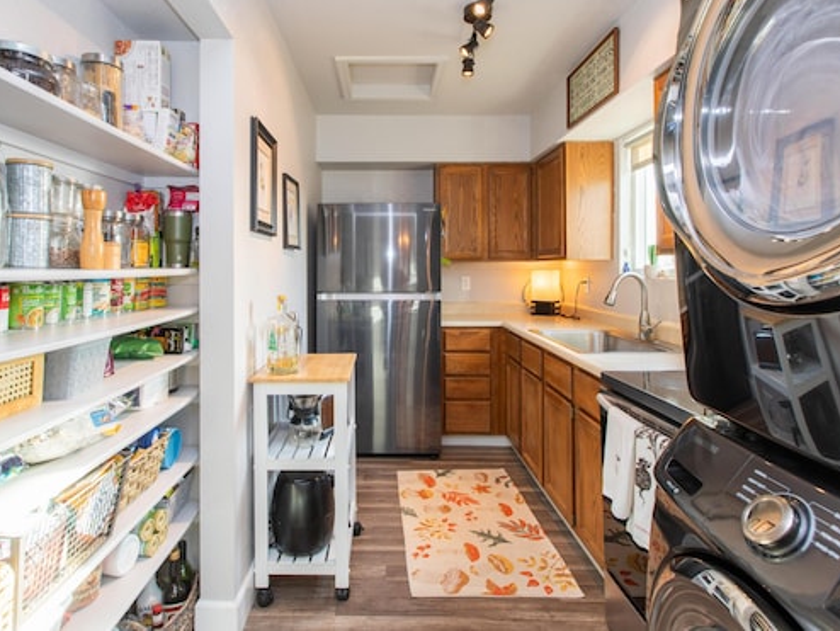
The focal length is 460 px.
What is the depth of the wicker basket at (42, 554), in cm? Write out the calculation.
Endpoints: (51, 501), (20, 621)
Real size ~ 26.0 cm
Apparent size = sqrt((51 - 20)**2 + (621 - 501)**2) = 124 px
Depth = focal length * real size / apparent size = 460 * 26.0 / 124 = 96.5 cm
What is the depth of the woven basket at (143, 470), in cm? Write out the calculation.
Endpoints: (165, 429), (118, 513)
Real size ~ 29.2 cm
Apparent size = sqrt((165 - 118)**2 + (513 - 429)**2) = 96 px
Depth = focal length * real size / apparent size = 460 * 29.2 / 96 = 139.9 cm
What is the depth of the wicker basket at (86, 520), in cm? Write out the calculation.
Endpoints: (121, 454), (62, 572)
Real size ~ 32.8 cm
Apparent size = sqrt((121 - 62)**2 + (572 - 454)**2) = 132 px
Depth = focal length * real size / apparent size = 460 * 32.8 / 132 = 114.3 cm
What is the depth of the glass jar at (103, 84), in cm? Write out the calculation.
Endpoints: (103, 54), (101, 118)
Real size ~ 18.5 cm
Apparent size = sqrt((103 - 101)**2 + (118 - 54)**2) = 64 px
Depth = focal length * real size / apparent size = 460 * 18.5 / 64 = 133.0 cm
